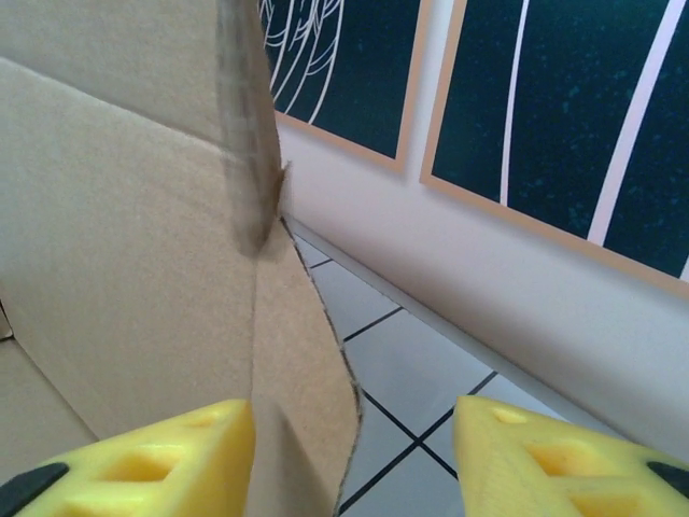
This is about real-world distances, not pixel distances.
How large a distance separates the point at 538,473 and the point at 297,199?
1.625 ft

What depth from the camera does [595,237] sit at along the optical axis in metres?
0.29

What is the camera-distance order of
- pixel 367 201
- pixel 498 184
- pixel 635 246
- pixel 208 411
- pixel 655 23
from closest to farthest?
pixel 208 411
pixel 655 23
pixel 635 246
pixel 498 184
pixel 367 201

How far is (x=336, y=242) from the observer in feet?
1.64

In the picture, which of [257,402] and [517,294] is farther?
[517,294]

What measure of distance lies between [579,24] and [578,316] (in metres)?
0.20

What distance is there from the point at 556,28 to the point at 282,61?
1.003ft

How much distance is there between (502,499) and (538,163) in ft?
0.94

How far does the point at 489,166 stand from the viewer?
33.3cm

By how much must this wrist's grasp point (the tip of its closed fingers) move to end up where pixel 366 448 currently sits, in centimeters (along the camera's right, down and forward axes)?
(1.2, 8.4, 17.7)

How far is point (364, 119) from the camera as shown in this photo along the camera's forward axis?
0.41m

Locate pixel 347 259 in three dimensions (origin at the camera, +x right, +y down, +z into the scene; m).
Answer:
(0.003, -0.004, 0.459)

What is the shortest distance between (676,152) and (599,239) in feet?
0.23

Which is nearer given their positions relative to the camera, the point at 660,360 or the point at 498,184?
the point at 660,360

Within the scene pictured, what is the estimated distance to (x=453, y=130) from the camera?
0.35 m

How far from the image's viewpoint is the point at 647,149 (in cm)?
25.4

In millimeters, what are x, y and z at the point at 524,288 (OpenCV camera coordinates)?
(145, 20, 340)

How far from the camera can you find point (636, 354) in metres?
0.29

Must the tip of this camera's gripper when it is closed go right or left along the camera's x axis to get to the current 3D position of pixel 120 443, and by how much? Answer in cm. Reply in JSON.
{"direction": "left", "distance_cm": 4.0}

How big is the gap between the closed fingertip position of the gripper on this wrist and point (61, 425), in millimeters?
256

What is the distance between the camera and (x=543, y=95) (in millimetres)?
288

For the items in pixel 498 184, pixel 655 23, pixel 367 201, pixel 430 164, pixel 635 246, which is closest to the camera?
pixel 655 23

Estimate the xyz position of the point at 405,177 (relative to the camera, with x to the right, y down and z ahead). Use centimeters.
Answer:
(5.7, -8.0, 39.9)

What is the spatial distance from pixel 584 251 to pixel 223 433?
0.972 ft

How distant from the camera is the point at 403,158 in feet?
1.29

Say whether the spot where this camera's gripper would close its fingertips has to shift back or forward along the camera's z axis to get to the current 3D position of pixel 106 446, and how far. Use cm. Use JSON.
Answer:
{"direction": "back", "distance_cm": 2.3}

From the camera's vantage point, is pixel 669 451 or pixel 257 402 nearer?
pixel 257 402
